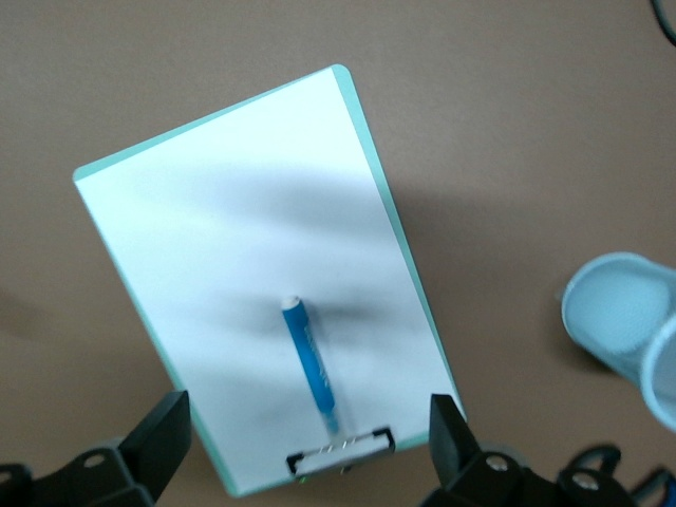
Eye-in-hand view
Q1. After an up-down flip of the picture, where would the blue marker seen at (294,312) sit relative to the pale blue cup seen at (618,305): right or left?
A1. left

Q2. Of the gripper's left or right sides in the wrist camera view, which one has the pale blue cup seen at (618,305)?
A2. right

